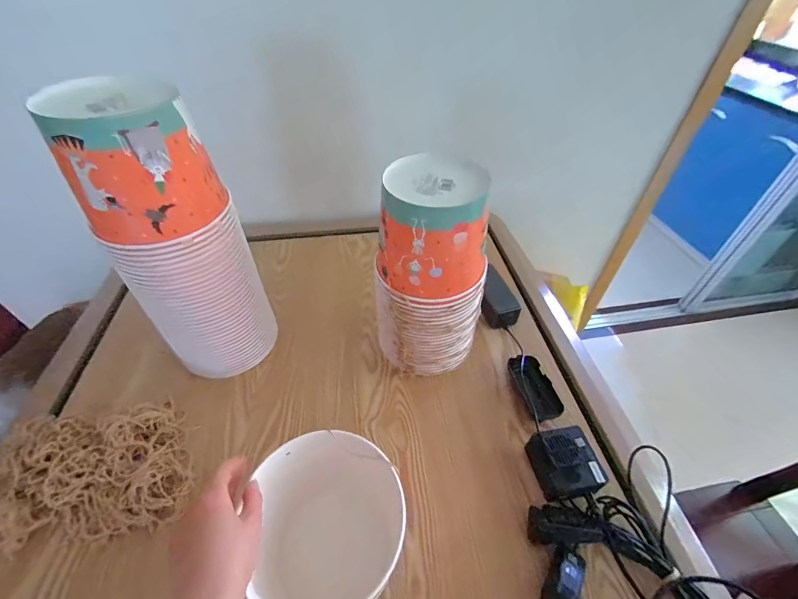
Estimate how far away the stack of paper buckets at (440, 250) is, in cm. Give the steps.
Edges: (436, 154), (426, 375)
Real size ≈ 32.4 cm
Apparent size = sqrt((436 - 426)^2 + (375 - 154)^2) = 221 px
Focal length ≈ 360 px
Depth = focal length * real size / apparent size = 360 * 32.4 / 221 = 52.8 cm
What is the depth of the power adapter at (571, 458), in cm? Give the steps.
Edges: (550, 429), (580, 496)
Real size ≈ 9.9 cm
Apparent size = sqrt((580 - 550)^2 + (496 - 429)^2) = 73 px
Depth = focal length * real size / apparent size = 360 * 9.9 / 73 = 48.8 cm
